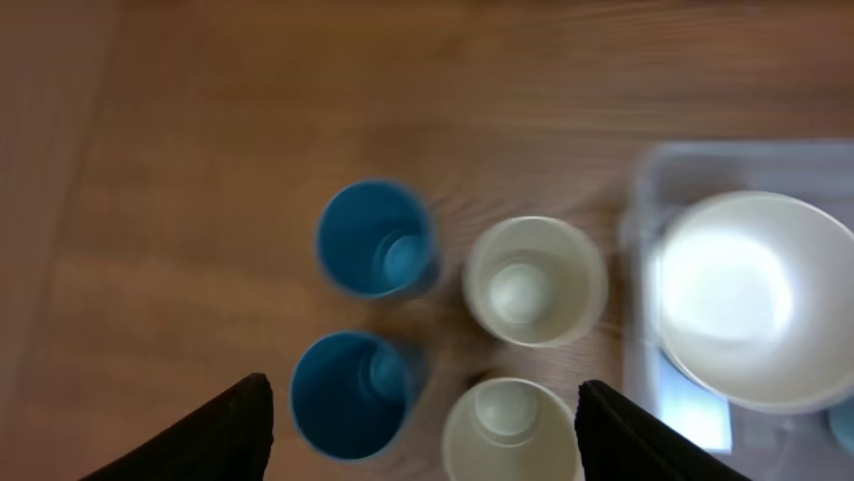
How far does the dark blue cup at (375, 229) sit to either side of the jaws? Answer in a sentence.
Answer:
With respect to the gripper tips, the lateral displacement of the dark blue cup at (375, 229) is 5.2 centimetres to the left.
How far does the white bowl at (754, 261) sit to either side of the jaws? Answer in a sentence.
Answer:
With respect to the gripper tips, the lateral displacement of the white bowl at (754, 261) is 30.2 centimetres to the right.
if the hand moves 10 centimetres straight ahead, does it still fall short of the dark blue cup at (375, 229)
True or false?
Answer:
True.
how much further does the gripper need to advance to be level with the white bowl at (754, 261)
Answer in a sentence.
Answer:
Counting only the direction the gripper points, the white bowl at (754, 261) is ahead of the jaw tips by 28.0 centimetres.
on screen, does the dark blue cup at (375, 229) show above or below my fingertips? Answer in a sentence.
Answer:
In the image, the dark blue cup at (375, 229) is above the fingertips.
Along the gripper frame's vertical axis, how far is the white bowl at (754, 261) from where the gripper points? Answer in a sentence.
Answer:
In the gripper's own frame, the vertical correction needed to align with the white bowl at (754, 261) is 11.9 centimetres down.
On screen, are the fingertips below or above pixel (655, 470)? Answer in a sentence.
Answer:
The fingertips appear above pixel (655, 470) in the photo.
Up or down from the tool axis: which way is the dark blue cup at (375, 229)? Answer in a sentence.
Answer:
To aim directly at the dark blue cup at (375, 229), the end effector must shift, in its own frame, down.
